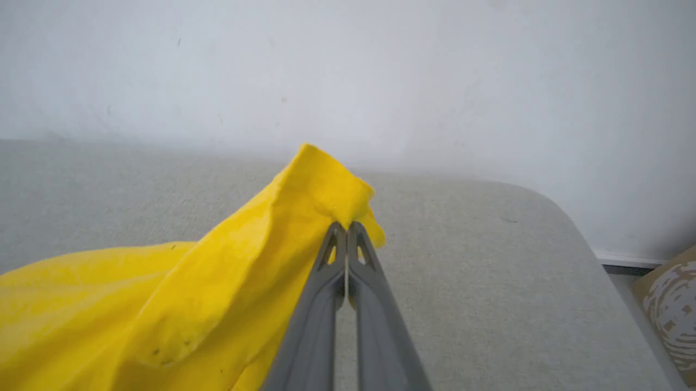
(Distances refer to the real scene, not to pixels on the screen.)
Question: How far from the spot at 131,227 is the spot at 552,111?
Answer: 58.6 cm

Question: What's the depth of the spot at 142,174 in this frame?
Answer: 35.7 cm

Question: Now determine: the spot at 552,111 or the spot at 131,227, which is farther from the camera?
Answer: the spot at 552,111

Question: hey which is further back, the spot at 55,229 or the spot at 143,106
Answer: the spot at 143,106

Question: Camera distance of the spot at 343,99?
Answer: 43.1 cm

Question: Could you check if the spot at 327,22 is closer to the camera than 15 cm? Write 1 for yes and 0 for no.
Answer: 0

